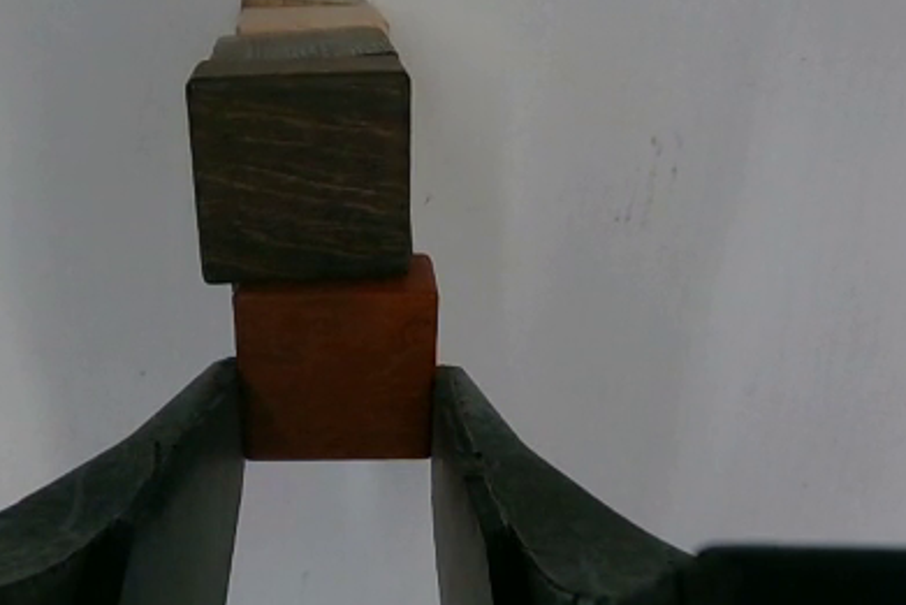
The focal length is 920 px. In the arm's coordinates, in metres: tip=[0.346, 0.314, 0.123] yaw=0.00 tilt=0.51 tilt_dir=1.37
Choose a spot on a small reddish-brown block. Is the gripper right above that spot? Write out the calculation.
Small reddish-brown block: at (334, 353)
Spot straight below the gripper: (338, 381)
Gap right in the image ≈ 0.000 m
Gap up in the image ≈ 0.011 m
Image right, in the arm's axes = (cos(yaw), sin(yaw)) = (cos(0.00), sin(0.00)) = (1.000, 0.000)
Image up, in the arm's axes = (-sin(yaw), cos(yaw)) = (0.000, 1.000)
Move = gap right · image right + gap up · image up = 0.000 · (1.000, 0.000) + 0.011 · (0.000, 1.000) = (0.000, 0.011) m
Target = tip + move = (0.346, 0.314) + (0.000, 0.011) = (0.346, 0.325) m
Length of the move = √(0.000² + 0.011²) = 0.011 m
Lined up (within 0.02 m)? 0.011 < 0.02, so yes
